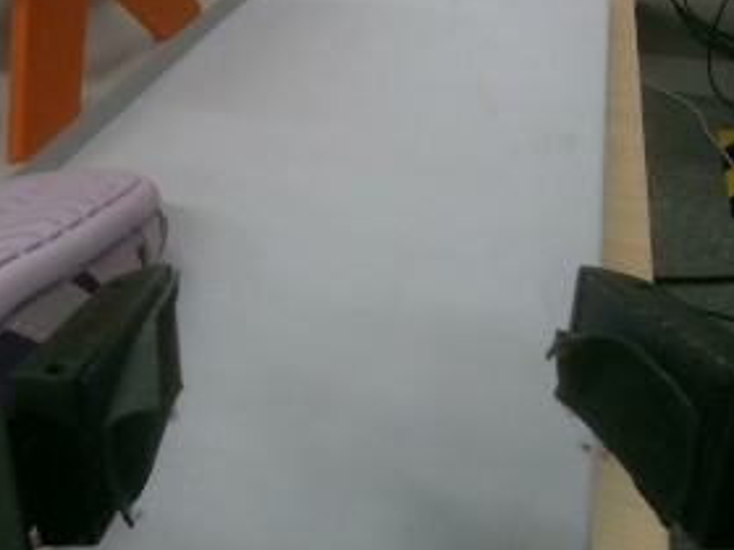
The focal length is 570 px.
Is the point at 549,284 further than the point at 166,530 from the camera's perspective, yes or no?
Yes

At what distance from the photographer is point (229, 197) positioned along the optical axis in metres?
0.21

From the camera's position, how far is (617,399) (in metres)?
0.09

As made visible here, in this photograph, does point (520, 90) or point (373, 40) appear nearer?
point (520, 90)

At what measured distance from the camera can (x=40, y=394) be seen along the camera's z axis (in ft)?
0.20

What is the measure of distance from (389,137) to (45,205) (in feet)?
0.46

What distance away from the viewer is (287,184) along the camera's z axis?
21.9 centimetres

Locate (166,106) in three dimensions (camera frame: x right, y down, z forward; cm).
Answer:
(-9.4, -7.9, 25.7)

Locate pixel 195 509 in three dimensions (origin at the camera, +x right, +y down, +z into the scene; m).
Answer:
(-0.042, 0.057, 0.137)

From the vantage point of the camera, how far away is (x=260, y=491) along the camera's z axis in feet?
0.46

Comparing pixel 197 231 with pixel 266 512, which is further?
pixel 197 231

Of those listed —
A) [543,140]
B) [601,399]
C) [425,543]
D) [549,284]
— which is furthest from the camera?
[543,140]

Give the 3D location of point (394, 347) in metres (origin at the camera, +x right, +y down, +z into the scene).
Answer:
(0.008, 0.021, 0.169)

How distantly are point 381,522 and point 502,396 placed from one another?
0.05m

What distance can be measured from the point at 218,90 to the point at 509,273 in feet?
0.54

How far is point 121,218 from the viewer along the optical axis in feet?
0.47

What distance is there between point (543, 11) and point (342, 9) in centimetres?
11.1

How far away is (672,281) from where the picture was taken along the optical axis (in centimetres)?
121.6

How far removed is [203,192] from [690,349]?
0.18 m

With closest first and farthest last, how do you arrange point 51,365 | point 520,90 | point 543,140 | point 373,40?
point 51,365 → point 543,140 → point 520,90 → point 373,40

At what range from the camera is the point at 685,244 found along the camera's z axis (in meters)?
1.28

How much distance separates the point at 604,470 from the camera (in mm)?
149

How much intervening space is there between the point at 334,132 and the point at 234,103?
0.177 ft
